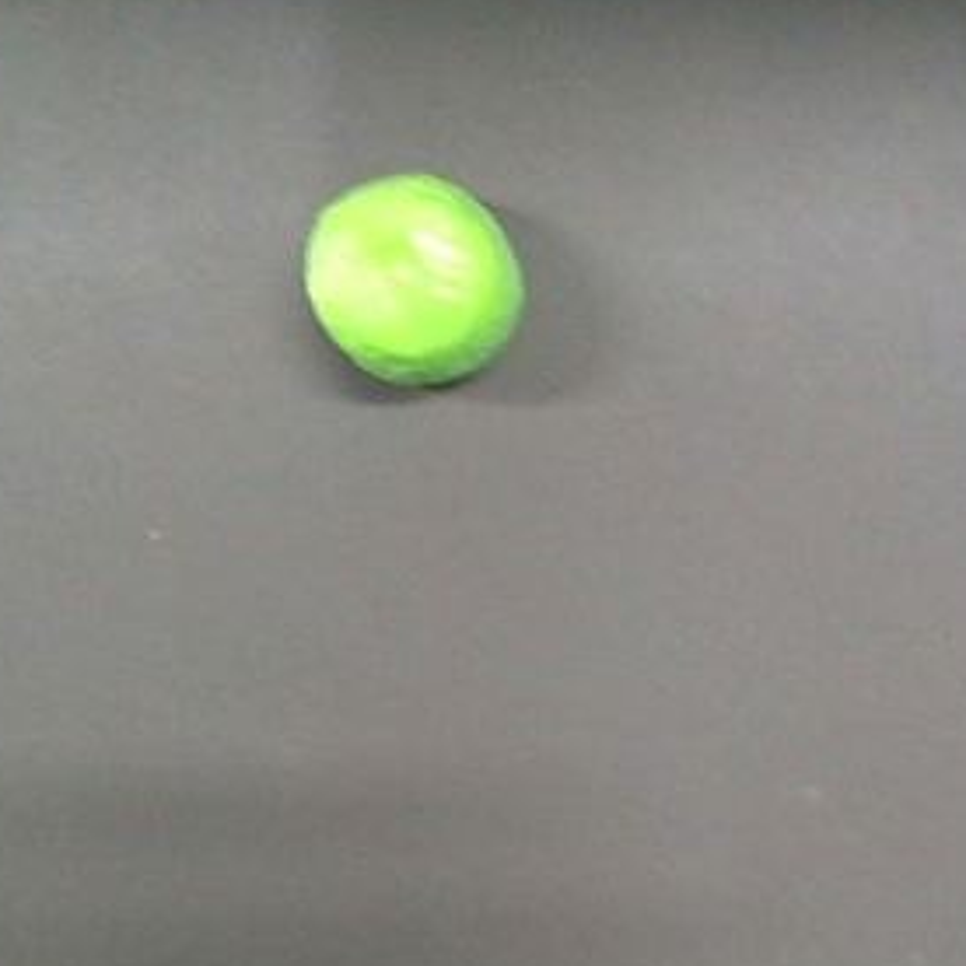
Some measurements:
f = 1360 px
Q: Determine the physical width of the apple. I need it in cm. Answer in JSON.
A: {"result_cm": 7.4}
